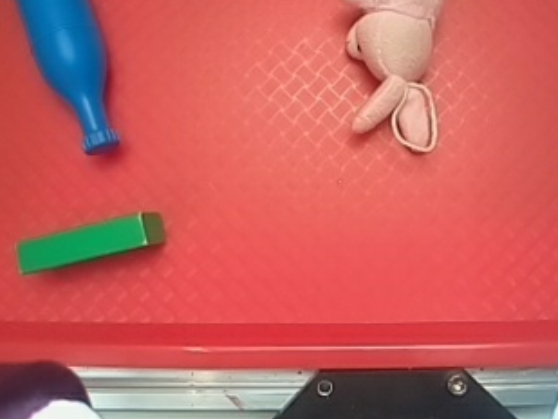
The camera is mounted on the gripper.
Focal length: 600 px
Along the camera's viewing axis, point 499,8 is 300 mm out.
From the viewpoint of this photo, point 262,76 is 307 mm away.
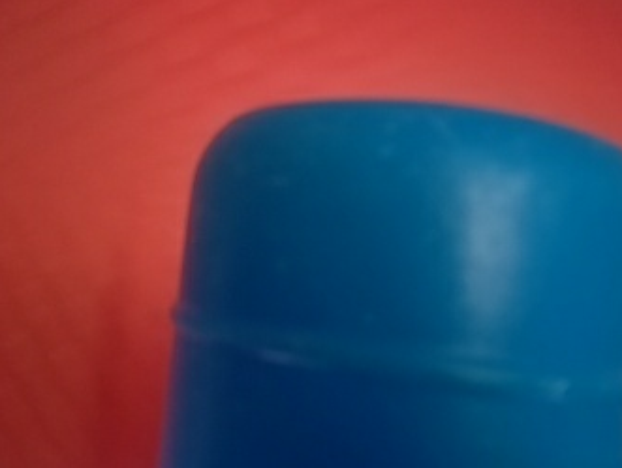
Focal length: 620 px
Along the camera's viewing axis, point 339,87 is 157 mm out.
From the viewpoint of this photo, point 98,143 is 151 mm away.
